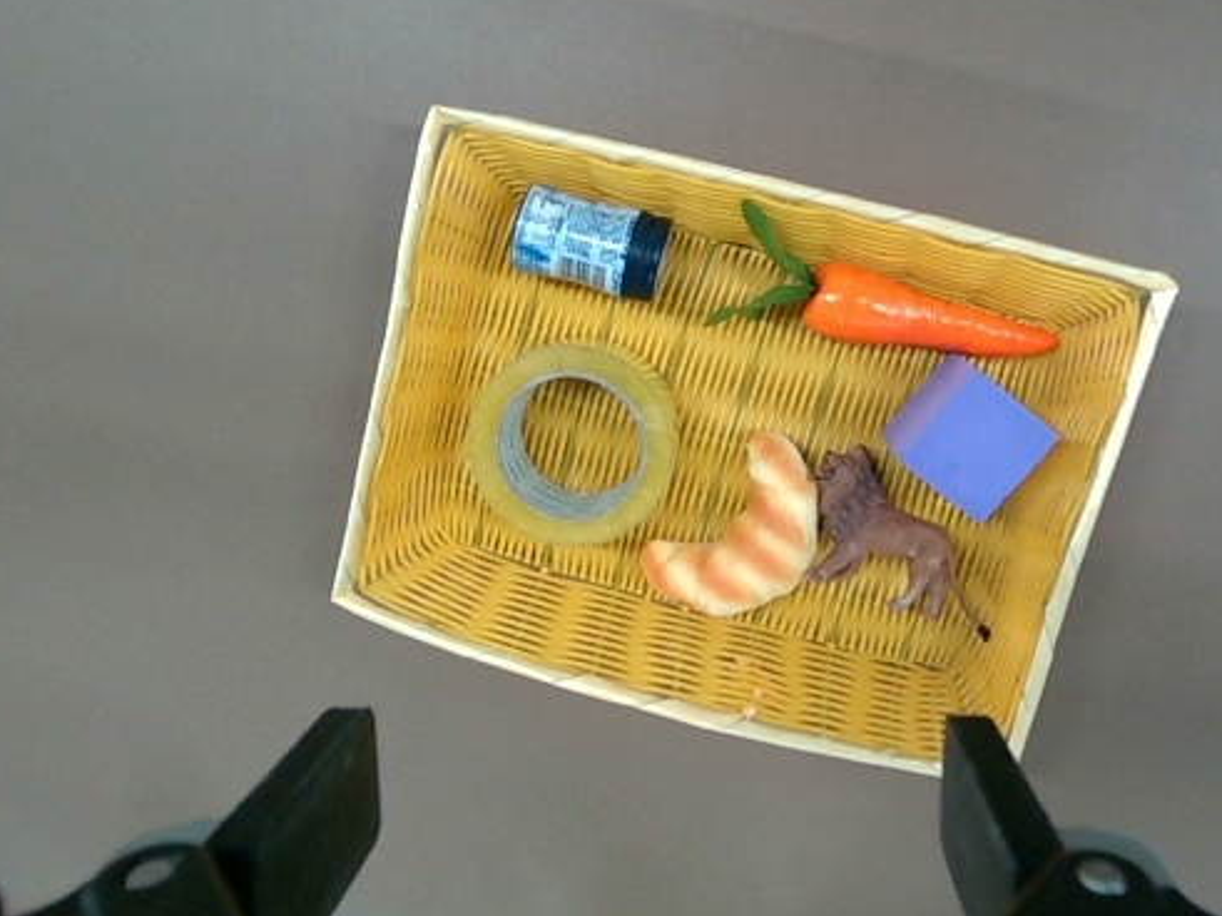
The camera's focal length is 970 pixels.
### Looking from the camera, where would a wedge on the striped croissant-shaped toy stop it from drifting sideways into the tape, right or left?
left

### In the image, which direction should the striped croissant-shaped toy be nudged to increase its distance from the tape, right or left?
right

